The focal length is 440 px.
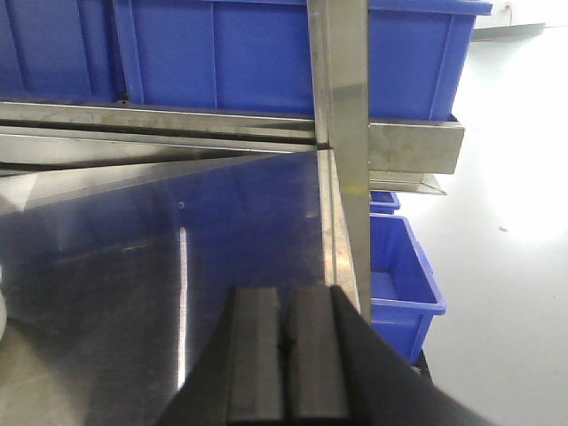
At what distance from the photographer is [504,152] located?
2358 millimetres

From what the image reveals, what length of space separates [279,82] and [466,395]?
942 millimetres

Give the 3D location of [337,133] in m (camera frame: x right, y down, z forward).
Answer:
(0.064, -0.079, 0.534)

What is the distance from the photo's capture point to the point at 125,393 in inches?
10.26

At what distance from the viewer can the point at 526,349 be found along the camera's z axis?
1209mm

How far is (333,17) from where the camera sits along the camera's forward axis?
0.48 metres

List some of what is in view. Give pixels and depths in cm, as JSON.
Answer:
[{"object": "smaller blue crate", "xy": [404, 284], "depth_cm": 108.2}]

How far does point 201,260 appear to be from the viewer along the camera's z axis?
353 millimetres

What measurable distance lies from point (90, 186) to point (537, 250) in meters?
1.59

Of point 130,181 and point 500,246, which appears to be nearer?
point 130,181

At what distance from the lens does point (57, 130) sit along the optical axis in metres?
0.54

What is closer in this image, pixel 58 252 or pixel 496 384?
pixel 58 252

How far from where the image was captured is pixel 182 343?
291 millimetres

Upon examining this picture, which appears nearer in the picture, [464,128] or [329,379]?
[329,379]

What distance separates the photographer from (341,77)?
505mm

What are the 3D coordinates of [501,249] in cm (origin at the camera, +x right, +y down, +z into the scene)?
(79.1, 18.7, 162.1)

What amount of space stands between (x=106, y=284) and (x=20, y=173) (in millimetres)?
316

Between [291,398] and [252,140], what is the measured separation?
1.630 feet
